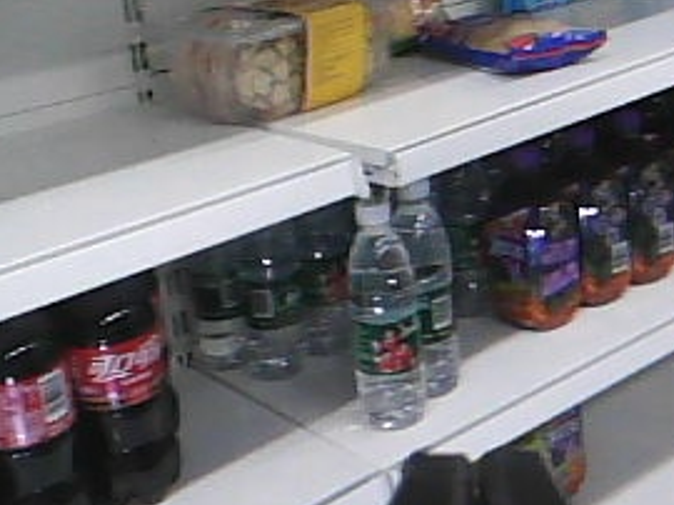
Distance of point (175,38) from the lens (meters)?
Depth: 1.152 meters.
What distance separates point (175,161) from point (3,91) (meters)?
Looks like 0.227 meters.
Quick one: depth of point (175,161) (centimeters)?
104.2 centimeters from the camera.
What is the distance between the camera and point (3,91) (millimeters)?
The camera is 1173 millimeters from point (3,91).
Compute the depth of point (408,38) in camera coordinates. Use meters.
It's roughly 1.332 meters from the lens.
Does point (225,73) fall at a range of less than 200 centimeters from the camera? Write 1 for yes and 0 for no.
1
